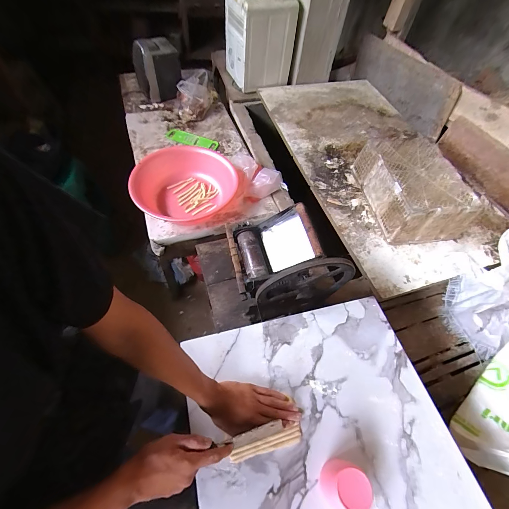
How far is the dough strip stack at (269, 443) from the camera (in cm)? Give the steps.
Edges: (229, 454), (301, 430)
Physical size ≈ 14.0 cm
Size in the image = √((301 − 229)² + (454 − 430)²) = 76 px
Focal length ≈ 270 px
Distance from the camera = focal length × physical size ÷ size in the image = 270 × 14.0 ÷ 76 = 49.7 cm
